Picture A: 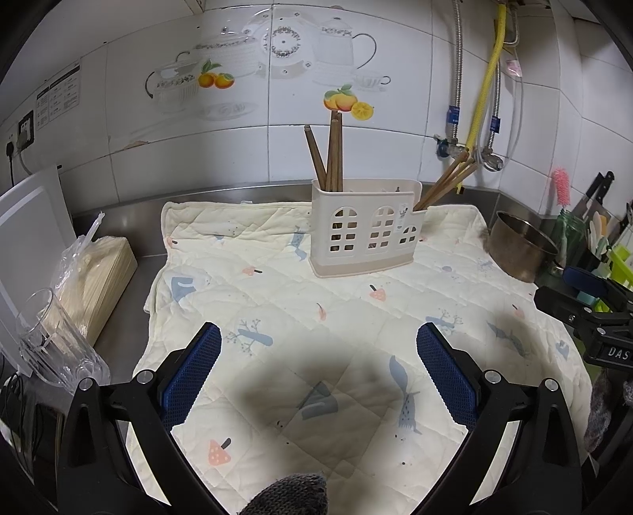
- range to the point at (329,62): 33 centimeters
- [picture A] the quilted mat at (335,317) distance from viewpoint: 32 centimeters
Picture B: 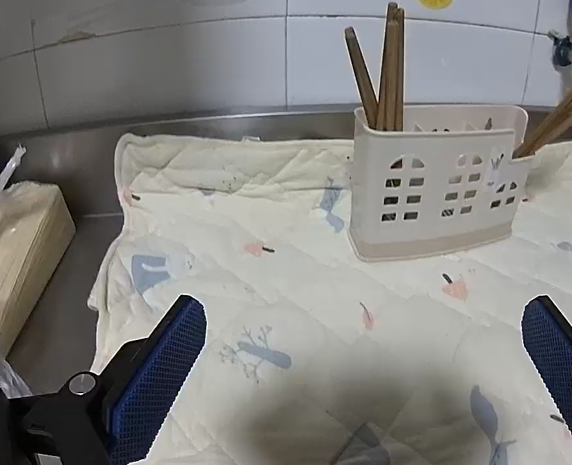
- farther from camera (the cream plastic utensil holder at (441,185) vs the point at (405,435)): the cream plastic utensil holder at (441,185)
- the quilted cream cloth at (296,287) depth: 37 centimeters
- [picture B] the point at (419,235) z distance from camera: 38 centimeters
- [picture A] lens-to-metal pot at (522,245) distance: 36 centimeters
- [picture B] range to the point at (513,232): 42 centimeters
